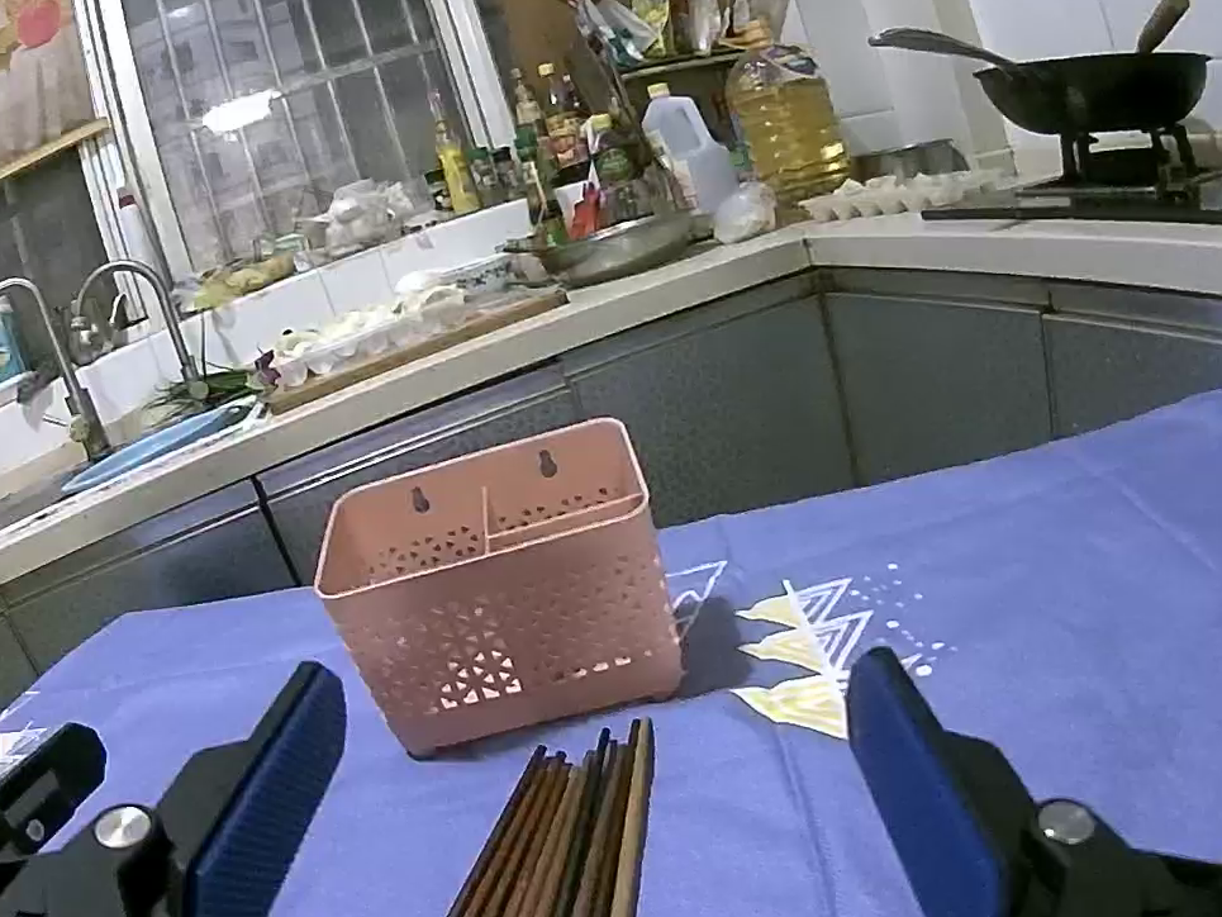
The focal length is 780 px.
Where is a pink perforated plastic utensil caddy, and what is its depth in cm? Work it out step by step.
Location: (494, 585)
Edges: (336, 632), (660, 552)
Size in pixels = √((660 - 336)² + (632 - 552)²) = 334 px
True size ≈ 15.7 cm
Distance from the camera = focal length × true size / size in pixels = 780 × 15.7 / 334 = 36.7 cm
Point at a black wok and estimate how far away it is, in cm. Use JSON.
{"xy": [1096, 89], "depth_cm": 62.0}
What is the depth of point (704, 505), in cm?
101.2
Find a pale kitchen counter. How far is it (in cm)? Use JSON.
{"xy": [690, 279], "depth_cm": 93.2}
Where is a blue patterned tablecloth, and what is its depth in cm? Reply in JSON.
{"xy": [1159, 566], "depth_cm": 33.2}
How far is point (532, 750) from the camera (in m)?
0.365
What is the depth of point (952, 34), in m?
1.068
